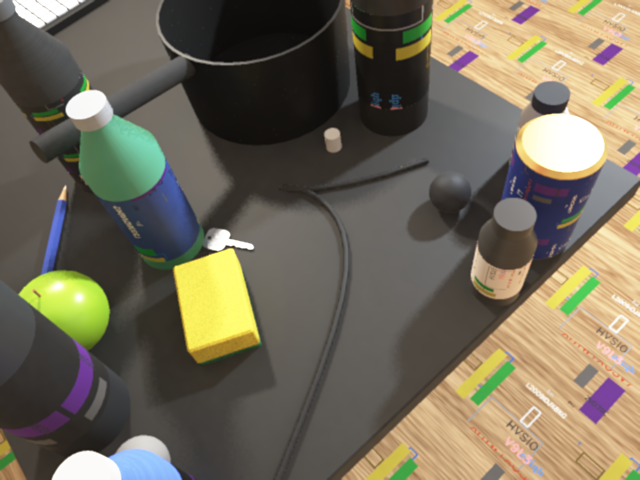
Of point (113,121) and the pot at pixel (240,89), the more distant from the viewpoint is the pot at pixel (240,89).
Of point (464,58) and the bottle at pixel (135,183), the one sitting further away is point (464,58).
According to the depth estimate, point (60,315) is 461 mm from the camera.
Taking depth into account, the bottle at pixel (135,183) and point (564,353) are 938 mm apart.
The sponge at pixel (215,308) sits 482 mm from the camera.
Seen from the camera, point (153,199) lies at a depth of 472 mm.
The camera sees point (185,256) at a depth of 546 mm.
